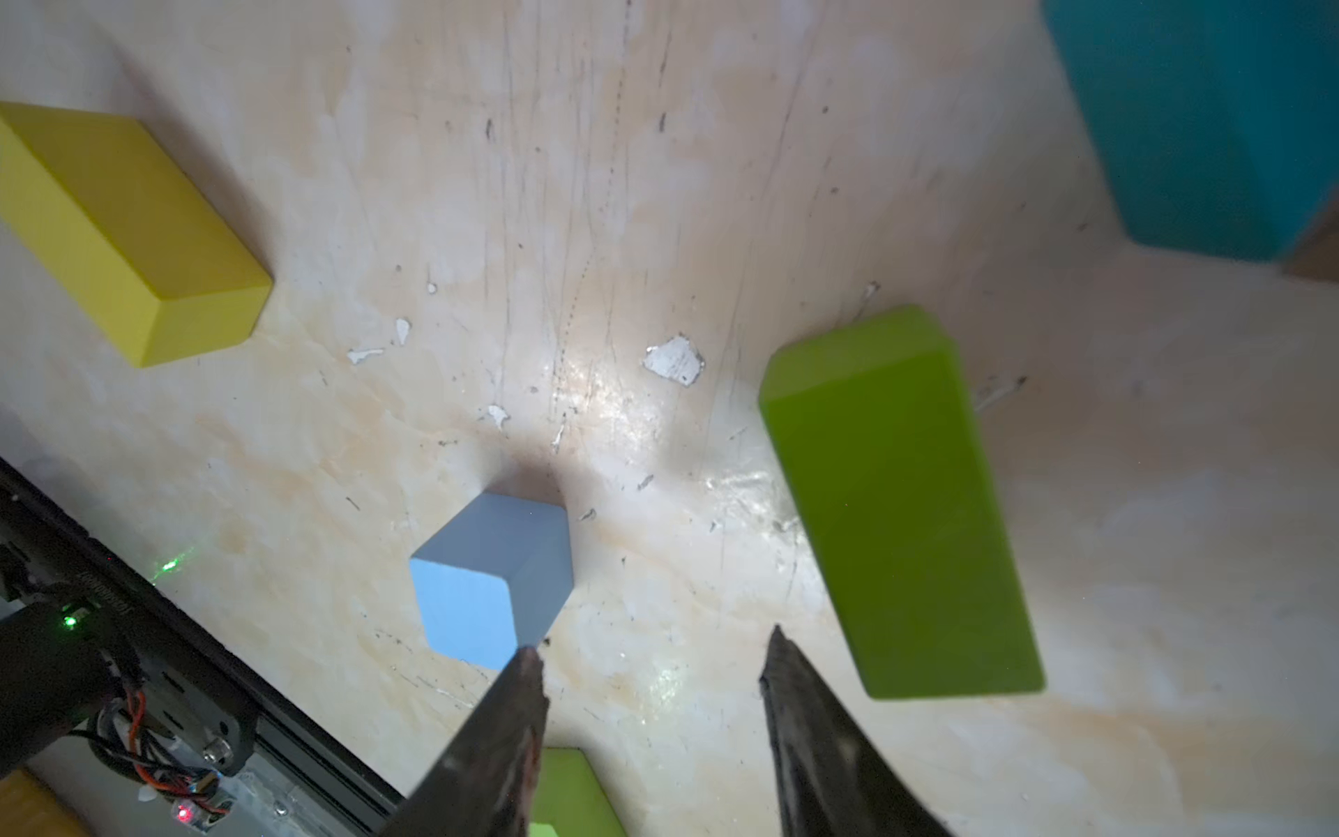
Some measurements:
<question>If someone named the wrong side of the light blue cube at [490, 570] for the green brick at [950, 600] from the camera's view, which side would a correction say: right or left?</question>
<answer>right</answer>
<question>If the light blue cube at [490, 570] and the green brick at [950, 600] were swept rightward together in the camera's view, which of the green brick at [950, 600] or the light blue cube at [490, 570] would be at the back, liable to be bumped from behind?</question>
<answer>the light blue cube</answer>
